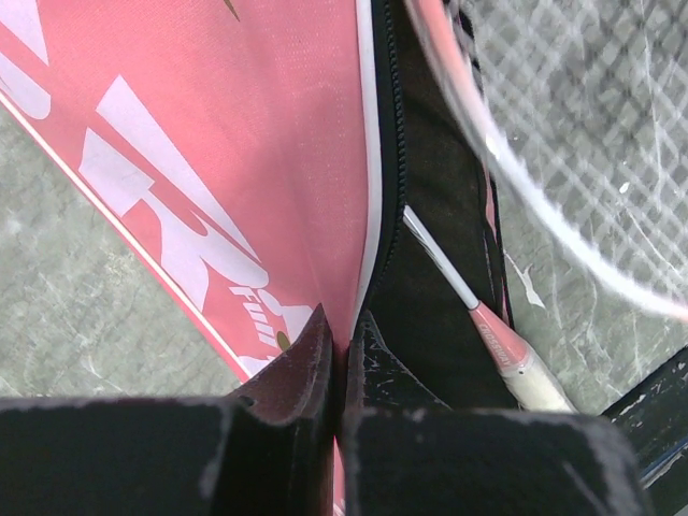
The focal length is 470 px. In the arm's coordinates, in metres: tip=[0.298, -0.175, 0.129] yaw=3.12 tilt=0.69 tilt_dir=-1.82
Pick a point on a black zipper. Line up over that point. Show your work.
Black zipper: at (390, 104)
Spot straight below the gripper: (319, 246)
Error right in the picture ≈ 0.003 m
Error up in the picture ≈ 0.061 m
Picture right, in the arm's axes = (cos(yaw), sin(yaw)) = (cos(3.12), sin(3.12)) = (-1.000, 0.022)
Picture up, in the arm's axes = (-sin(yaw), cos(yaw)) = (-0.022, -1.000)
Move = error right × picture right + error up × picture up = 0.003 × (-1.000, 0.022) + 0.061 × (-0.022, -1.000) = (-0.004, -0.061) m
New position = tip + move = (0.298, -0.175) + (-0.004, -0.061) = (0.294, -0.236) m
Distance to move = √((-0.004)² + (-0.061)²) = 0.061 m
Lined up to begin with (within 0.02 m)? 0.061 ≥ 0.02, so no
